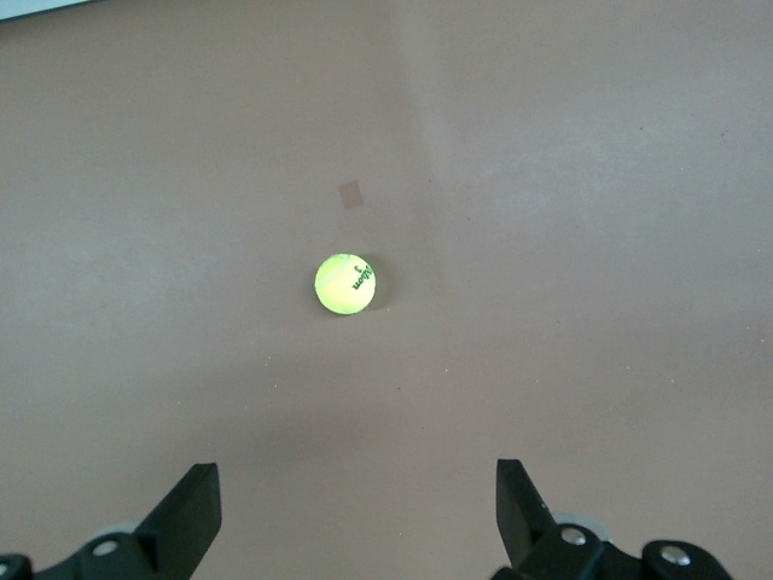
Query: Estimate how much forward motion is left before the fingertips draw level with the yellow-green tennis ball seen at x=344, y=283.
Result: Close to 34.8 cm.
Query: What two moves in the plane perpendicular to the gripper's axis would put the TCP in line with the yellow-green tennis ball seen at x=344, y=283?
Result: The gripper should go 3.9 cm left and 4.5 cm up.
